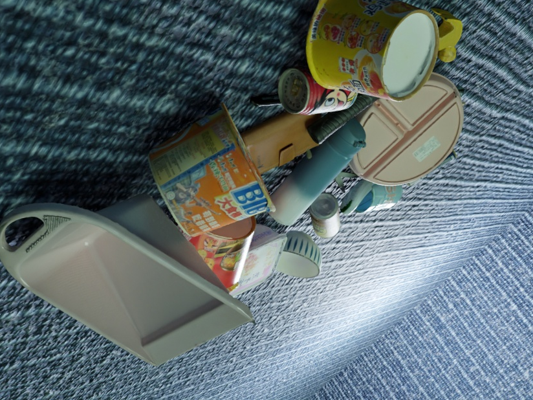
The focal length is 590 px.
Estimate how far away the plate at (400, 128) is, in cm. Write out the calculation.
Edges: (357, 118), (463, 118)
Real span across the line of sight ~ 18.5 cm
Span in the image = 463 - 357 = 106 px
Depth = focal length * real span / span in the image = 590 * 18.5 / 106 = 103.0 cm
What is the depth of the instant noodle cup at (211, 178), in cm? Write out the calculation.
Edges: (187, 127), (233, 223)
Real span across the line of sight ~ 13.3 cm
Span in the image = sqrt((233 - 187)**2 + (223 - 127)**2) = 106 px
Depth = focal length * real span / span in the image = 590 * 13.3 / 106 = 74.0 cm
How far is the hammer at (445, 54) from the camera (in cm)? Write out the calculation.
Edges: (447, 11), (317, 142)
Real span across the line of sight ~ 28.1 cm
Span in the image = sqrt((447 - 317)**2 + (142 - 11)**2) = 185 px
Depth = focal length * real span / span in the image = 590 * 28.1 / 185 = 89.6 cm
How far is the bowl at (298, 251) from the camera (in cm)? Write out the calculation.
Edges: (297, 230), (297, 277)
Real span across the line of sight ~ 9.5 cm
Span in the image = 277 - 230 = 47 px
Depth = focal length * real span / span in the image = 590 * 9.5 / 47 = 119.3 cm
